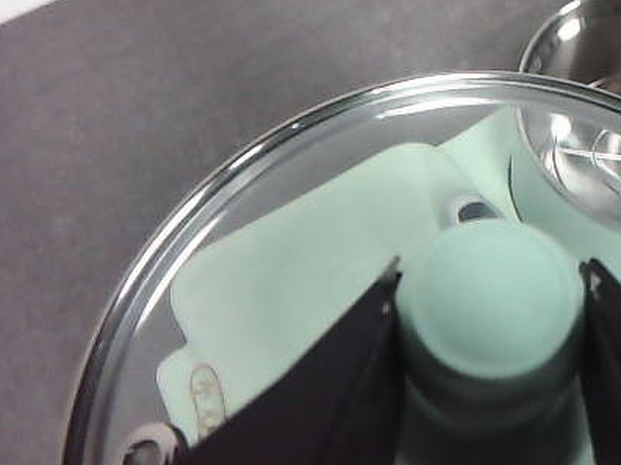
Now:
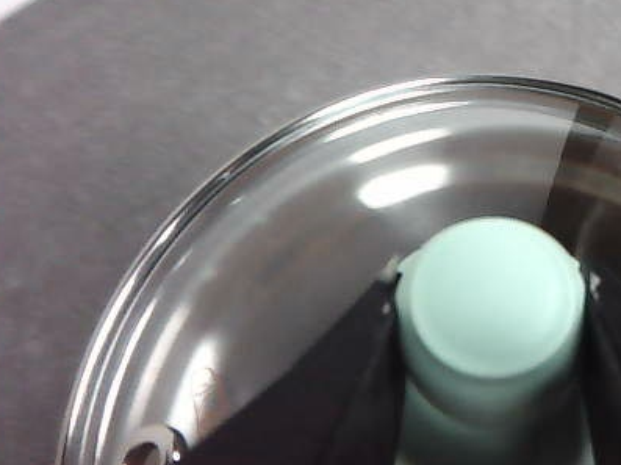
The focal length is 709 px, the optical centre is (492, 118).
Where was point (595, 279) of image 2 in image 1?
on the gripper
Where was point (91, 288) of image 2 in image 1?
[426, 36]
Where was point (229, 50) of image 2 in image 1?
out of view
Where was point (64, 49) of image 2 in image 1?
out of view
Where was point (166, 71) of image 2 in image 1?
out of view
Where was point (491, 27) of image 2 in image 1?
out of view
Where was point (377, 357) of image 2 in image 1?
on the gripper
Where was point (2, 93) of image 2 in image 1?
out of view
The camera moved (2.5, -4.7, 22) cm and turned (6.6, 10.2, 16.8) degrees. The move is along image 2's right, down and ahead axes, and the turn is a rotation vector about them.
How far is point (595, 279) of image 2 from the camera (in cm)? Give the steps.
In image 1: it moves with the camera, so can't triangulate
Depth by eye: about 11.2 cm
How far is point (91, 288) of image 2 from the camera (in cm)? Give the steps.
In image 1: (426, 36)
Lens distortion: small
Corrected for the turn = (426, 36) rotated by (-6.6, -10.2, -16.8) degrees = (288, 158)
Disparity in x = 288 - 91 = 197 px
Pixels from centre = 288 - 492 = -204 px
Depth = (focal length * move right - pixels from centre * move ahead) / disparity = (709 * 2.5 - (-204) * 22) / 197 = (1772.5 - (-4488)) / 197 = 6260.5 / 197 = 31.8 cm
